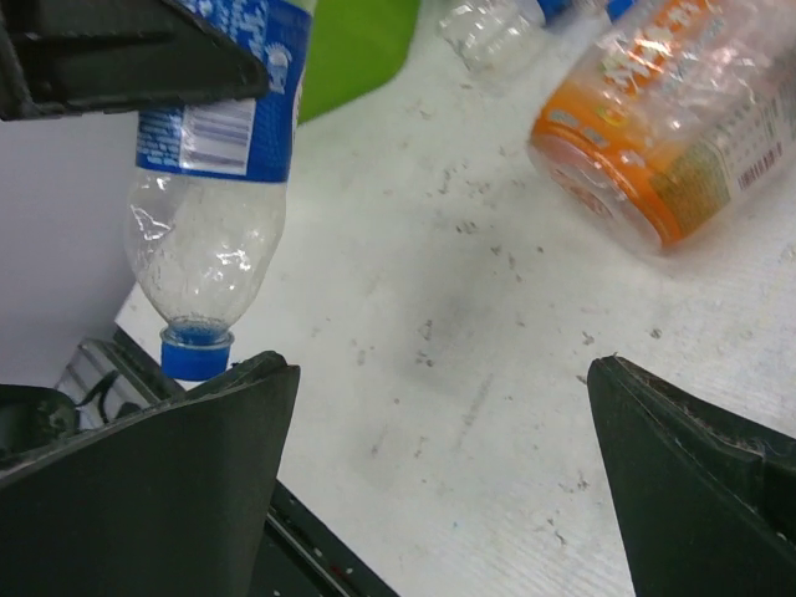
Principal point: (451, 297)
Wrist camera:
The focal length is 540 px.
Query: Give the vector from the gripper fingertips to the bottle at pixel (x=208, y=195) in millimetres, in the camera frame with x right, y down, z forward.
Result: (-95, -59, 68)
